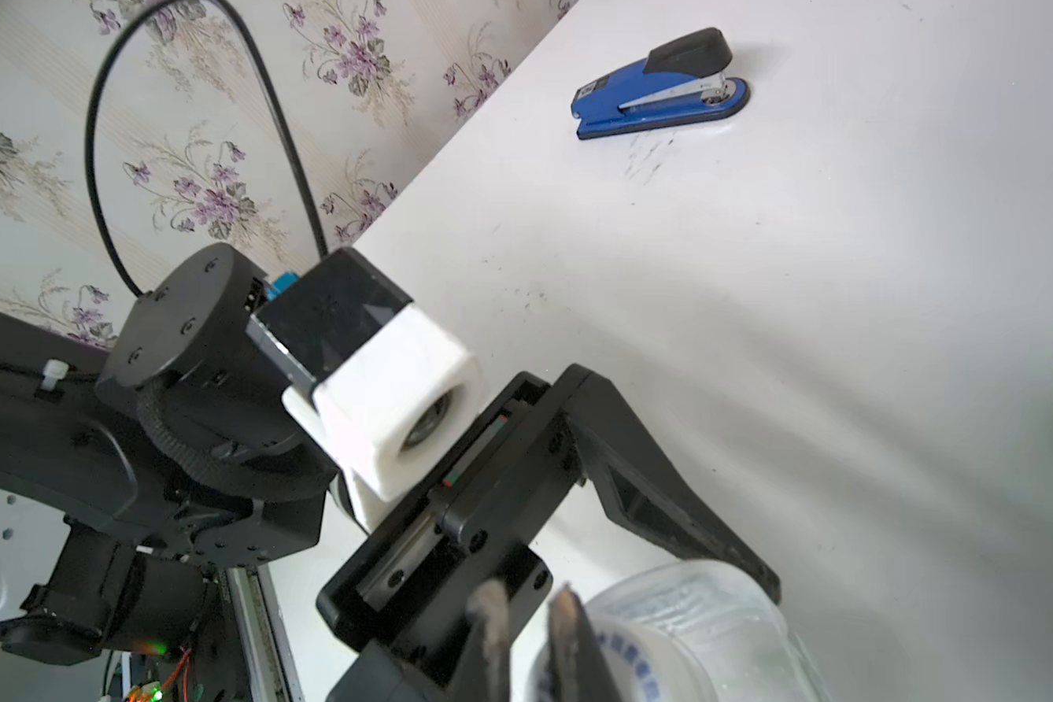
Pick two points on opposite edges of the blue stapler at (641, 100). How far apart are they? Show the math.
True span ~ 13.6 cm
Opposite edges: (579, 124), (723, 69)
Span in the image = sqrt((723 - 579)**2 + (124 - 69)**2) = 154 px
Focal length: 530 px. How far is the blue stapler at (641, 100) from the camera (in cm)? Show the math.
Depth = focal length * true span / span in the image = 530 * 13.6 / 154 = 46.8 cm
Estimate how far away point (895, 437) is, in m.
0.267
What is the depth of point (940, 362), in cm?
27.5
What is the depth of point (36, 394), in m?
0.202
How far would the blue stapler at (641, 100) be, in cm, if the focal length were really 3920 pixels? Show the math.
Depth = focal length * true span / span in the image = 3920 * 13.6 / 154 = 346.2 cm
